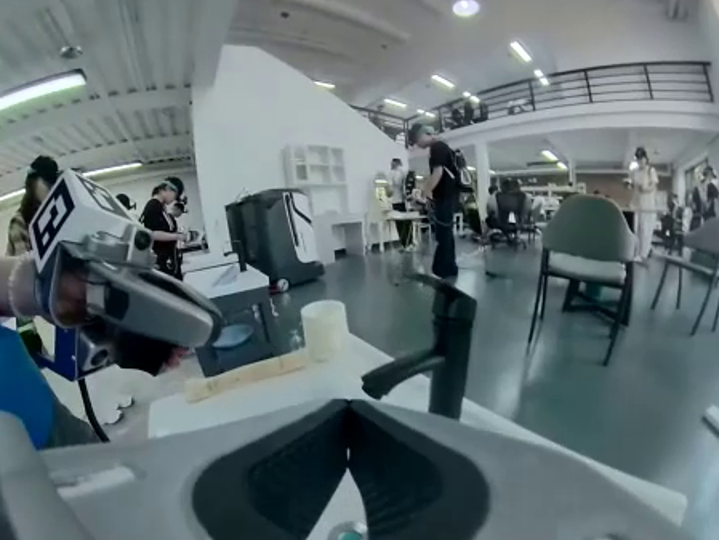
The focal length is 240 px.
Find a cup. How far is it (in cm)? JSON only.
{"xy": [325, 327], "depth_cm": 41.8}
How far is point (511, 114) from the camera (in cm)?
440.2
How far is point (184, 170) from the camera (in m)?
4.031
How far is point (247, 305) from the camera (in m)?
1.044
